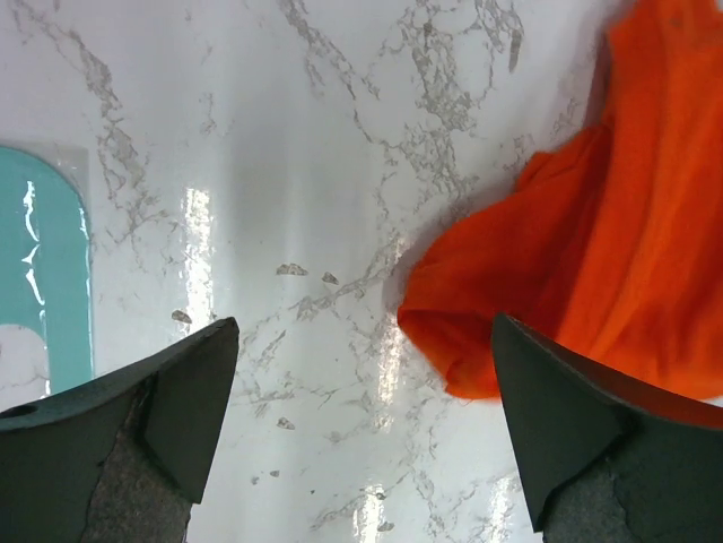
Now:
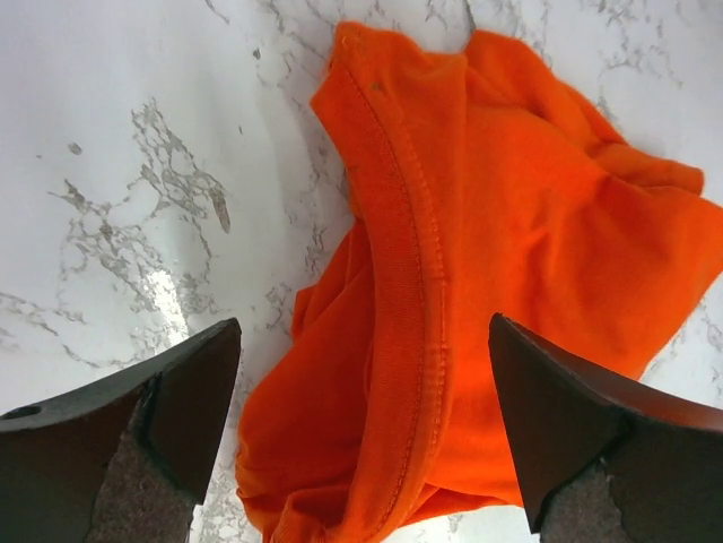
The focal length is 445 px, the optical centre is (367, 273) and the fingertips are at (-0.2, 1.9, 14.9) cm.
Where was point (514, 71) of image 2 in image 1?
out of view
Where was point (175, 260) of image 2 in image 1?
[464, 78]
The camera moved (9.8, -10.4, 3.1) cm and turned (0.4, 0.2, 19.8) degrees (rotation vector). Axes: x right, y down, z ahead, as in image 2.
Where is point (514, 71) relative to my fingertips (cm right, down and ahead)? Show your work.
In image 1: out of view, so can't triangulate
Depth by eye ~ 19.8 cm
Right of the camera = (x - centre x) * depth / focal length = (514 - 367) * 19.8 / 445 = 6.5 cm
Down from the camera = (y - centre y) * depth / focal length = (71 - 273) * 19.8 / 445 = -9.0 cm
Offset = (right, down, depth) - fingertips = (6.5, -9.0, 19.8) - (-0.2, 1.9, 14.9) = (6.7, -10.9, 4.9) cm
If I closed now, would that point be between the fingertips? no
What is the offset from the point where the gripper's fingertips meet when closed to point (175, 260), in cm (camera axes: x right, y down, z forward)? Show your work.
In image 1: (464, 78)
Lens distortion: small
Corrected for the turn = (464, 78) rotated by (-0.4, -0.2, -19.8) degrees = (391, 61)
Parallax in x = 391 - 175 = 216 px
Pixels from centre = 391 - 367 = 24 px
Depth = (focal length * move right - pixels from centre * move ahead) / parallax = (445 * 9.8 - 24 * 3.1) / 216 = (4361 - 74.4) / 216 = 4286.6 / 216 = 19.8 cm
Right of the camera = (x - centre x) * depth / focal length = (175 - 367) * 19.8 / 445 = -8.5 cm
Down from the camera = (y - centre y) * depth / focal length = (260 - 273) * 19.8 / 445 = -0.6 cm
Offset = (right, down, depth) - fingertips = (-8.5, -0.6, 19.8) - (-0.2, 1.9, 14.9) = (-8.3, -2.5, 4.9) cm
If I closed now, would that point be between the fingertips? no
